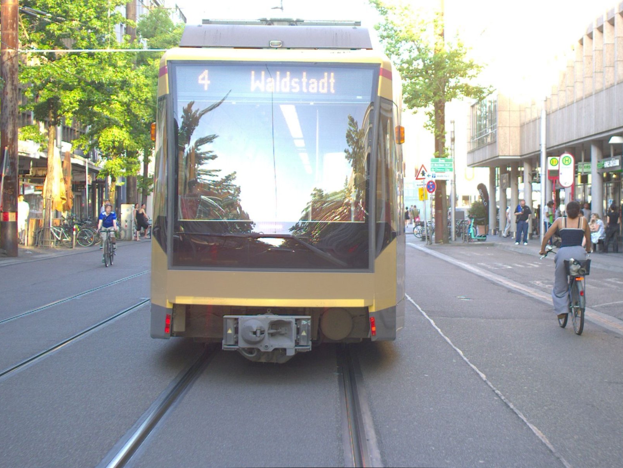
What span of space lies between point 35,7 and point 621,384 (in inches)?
1187

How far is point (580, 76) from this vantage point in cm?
4973

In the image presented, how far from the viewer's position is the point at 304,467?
7.89 m

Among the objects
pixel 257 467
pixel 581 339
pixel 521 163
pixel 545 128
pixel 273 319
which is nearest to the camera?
pixel 257 467

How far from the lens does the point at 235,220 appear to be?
45.1 ft

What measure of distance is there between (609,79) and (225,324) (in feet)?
113

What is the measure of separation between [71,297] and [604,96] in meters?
26.9

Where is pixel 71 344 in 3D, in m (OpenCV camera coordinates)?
(-2.73, 1.24, 15.18)

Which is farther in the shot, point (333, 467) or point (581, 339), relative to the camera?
point (581, 339)

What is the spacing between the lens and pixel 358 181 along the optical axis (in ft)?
55.8

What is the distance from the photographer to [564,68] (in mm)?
53084

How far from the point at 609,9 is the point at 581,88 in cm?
556

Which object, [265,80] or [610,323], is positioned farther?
[610,323]

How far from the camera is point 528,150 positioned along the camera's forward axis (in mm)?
61953

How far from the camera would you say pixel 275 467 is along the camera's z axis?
788 centimetres

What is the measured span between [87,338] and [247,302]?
534cm

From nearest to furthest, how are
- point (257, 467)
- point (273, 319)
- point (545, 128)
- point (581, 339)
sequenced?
point (257, 467), point (273, 319), point (581, 339), point (545, 128)

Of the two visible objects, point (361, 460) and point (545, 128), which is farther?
point (545, 128)

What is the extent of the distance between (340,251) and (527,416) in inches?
92.6

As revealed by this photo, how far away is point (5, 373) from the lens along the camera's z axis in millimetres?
12534

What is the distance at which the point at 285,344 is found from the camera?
11103 mm

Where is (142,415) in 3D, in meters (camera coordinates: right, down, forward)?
(-1.23, 1.32, 9.78)

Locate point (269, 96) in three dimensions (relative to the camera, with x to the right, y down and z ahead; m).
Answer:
(-0.38, -1.22, 12.02)
